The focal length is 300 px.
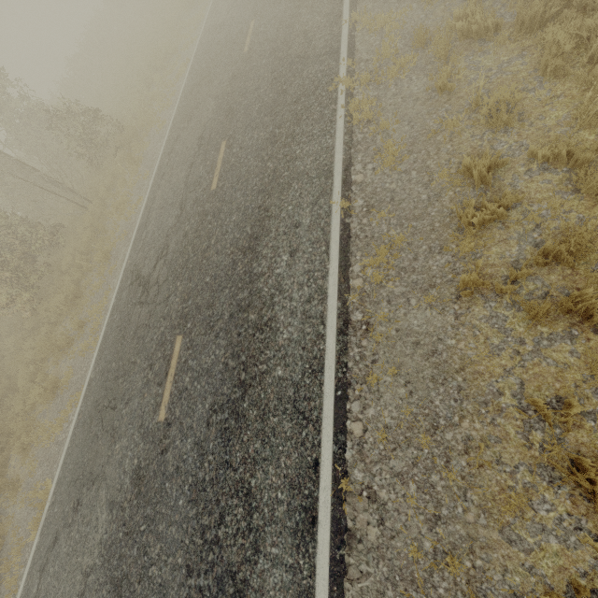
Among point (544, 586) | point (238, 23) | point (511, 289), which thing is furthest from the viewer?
point (238, 23)

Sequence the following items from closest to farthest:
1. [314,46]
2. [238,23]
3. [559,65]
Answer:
[559,65] → [314,46] → [238,23]

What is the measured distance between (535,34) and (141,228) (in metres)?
10.5

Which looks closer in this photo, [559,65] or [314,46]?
[559,65]

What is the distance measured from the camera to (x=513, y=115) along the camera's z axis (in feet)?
15.5

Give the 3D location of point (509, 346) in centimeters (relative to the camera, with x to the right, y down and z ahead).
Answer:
(269, 60, 382)

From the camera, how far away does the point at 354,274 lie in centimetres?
529

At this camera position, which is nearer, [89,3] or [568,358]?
[568,358]

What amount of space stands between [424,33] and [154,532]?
10941 millimetres

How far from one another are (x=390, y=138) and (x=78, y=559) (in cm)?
1038

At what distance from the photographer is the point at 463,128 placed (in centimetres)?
525

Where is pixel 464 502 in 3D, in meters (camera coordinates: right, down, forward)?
(1.94, 2.38, 3.51)

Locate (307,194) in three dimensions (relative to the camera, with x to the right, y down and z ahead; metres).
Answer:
(0.19, -2.21, 6.35)

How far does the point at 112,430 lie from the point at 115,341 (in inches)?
93.0

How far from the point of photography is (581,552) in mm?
2939

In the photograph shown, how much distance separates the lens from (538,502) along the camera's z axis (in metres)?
3.21

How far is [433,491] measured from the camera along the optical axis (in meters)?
3.69

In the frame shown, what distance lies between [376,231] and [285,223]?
6.42 feet

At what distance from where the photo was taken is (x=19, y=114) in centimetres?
1385

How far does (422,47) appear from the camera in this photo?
639cm

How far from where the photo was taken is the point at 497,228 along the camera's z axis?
173 inches

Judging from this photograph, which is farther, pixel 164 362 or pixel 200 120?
pixel 200 120

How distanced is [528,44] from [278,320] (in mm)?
6549
